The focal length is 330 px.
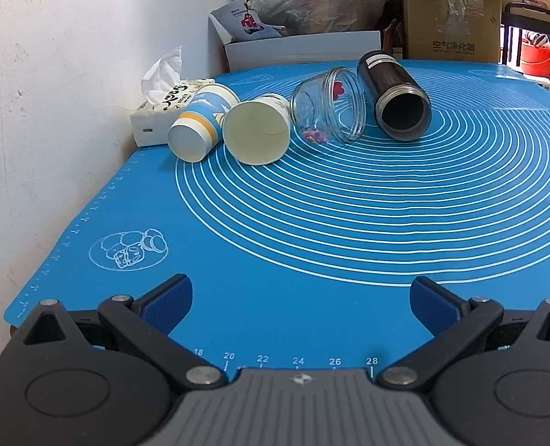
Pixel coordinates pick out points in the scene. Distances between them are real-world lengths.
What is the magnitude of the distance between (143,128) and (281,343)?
34.8cm

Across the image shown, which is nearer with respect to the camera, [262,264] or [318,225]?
[262,264]

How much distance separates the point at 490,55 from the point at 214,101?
2.193ft

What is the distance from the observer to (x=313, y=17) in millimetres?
639

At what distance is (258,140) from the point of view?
0.322 metres

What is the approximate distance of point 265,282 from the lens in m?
0.213

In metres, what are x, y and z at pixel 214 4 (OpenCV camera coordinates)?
(-0.156, -0.516, 0.664)

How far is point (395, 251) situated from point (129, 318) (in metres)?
0.179

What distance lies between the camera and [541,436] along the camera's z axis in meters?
0.033

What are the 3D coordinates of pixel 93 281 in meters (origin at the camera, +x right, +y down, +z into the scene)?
(-0.145, 0.048, 0.236)

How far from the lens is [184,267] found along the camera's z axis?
23.5 cm

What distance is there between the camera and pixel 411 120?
0.315 meters

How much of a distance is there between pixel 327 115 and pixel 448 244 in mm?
168

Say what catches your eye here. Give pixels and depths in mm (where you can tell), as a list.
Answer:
- blue mat (348,247): 226 mm
- tissue box (160,108): 390 mm
- clear glass jar (330,106)
- blue-and-orange banded paper cup (200,122): 339 mm
- white paper cup (258,128): 315 mm
- black flask (395,95): 295 mm

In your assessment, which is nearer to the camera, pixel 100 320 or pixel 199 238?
pixel 100 320

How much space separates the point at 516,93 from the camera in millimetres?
419

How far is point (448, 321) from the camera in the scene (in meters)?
0.100

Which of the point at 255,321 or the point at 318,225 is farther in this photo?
the point at 318,225
